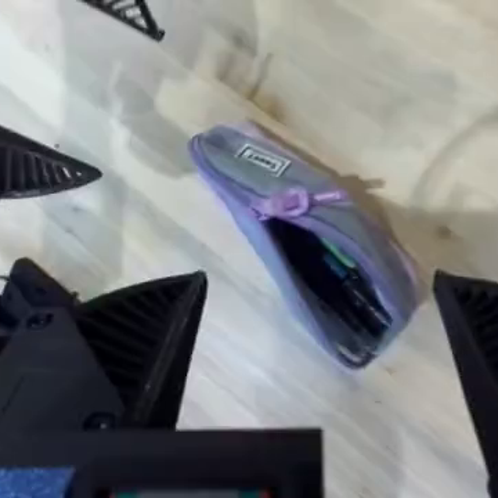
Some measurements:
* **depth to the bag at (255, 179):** 35.6 centimetres
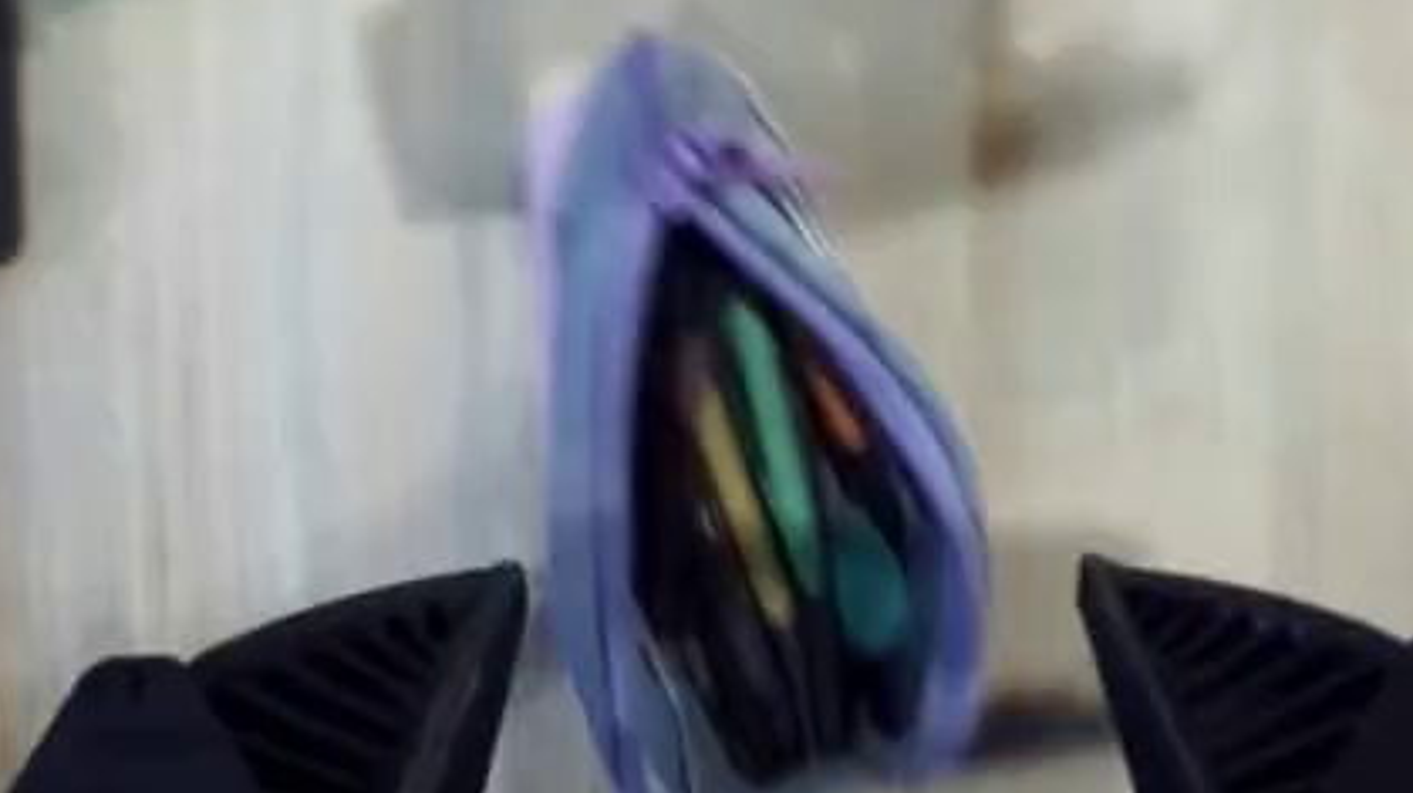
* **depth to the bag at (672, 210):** 28.9 centimetres
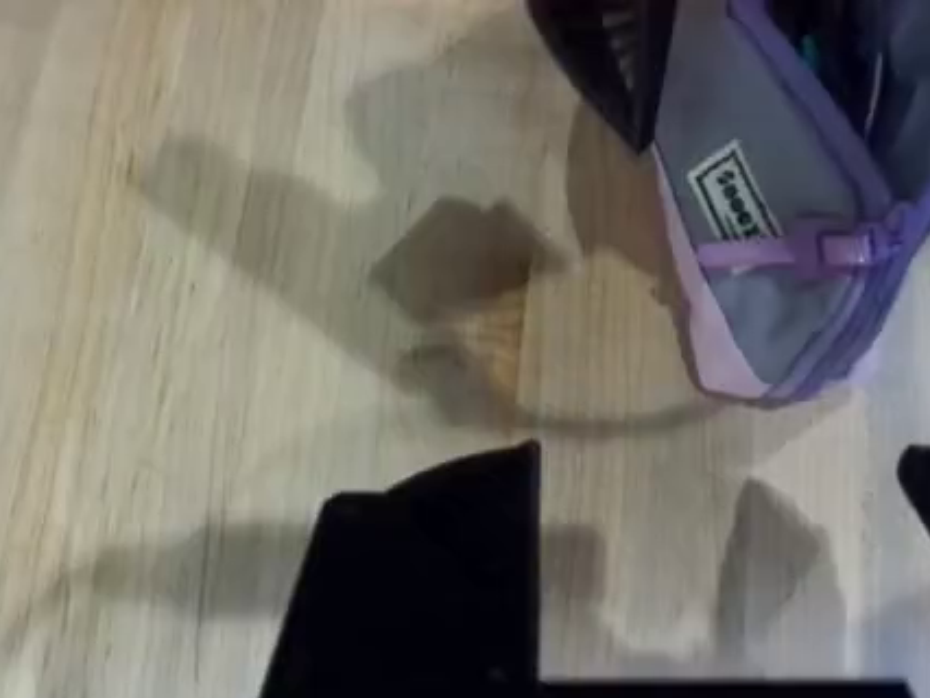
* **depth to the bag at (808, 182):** 23.9 centimetres
